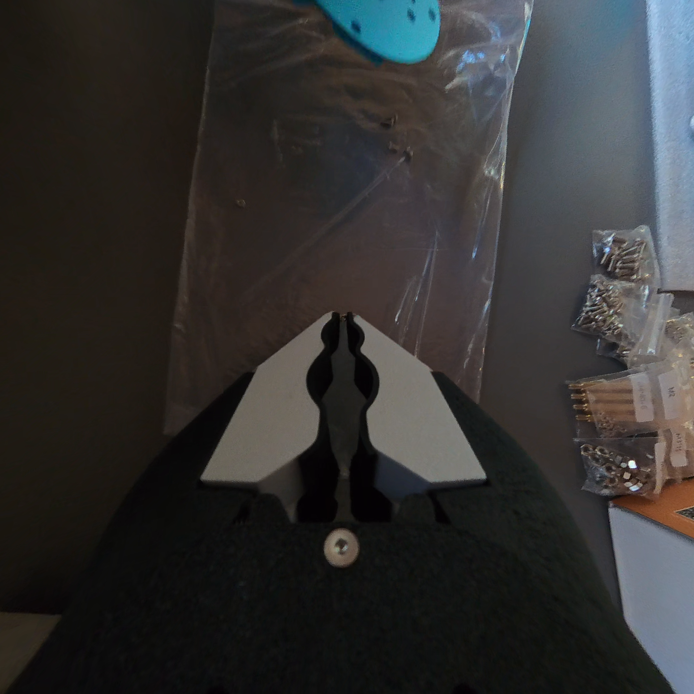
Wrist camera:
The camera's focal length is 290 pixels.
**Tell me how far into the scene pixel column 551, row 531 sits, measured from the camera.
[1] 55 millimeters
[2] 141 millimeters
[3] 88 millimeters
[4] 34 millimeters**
1

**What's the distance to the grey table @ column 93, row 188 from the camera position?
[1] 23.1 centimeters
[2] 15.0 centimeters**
2

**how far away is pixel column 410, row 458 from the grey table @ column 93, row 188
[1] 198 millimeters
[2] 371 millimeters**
1

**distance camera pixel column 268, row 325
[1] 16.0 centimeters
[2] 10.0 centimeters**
1

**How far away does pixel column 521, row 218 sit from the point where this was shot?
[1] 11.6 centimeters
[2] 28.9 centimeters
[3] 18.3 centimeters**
3

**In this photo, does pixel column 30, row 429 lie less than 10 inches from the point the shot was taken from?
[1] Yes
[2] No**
1

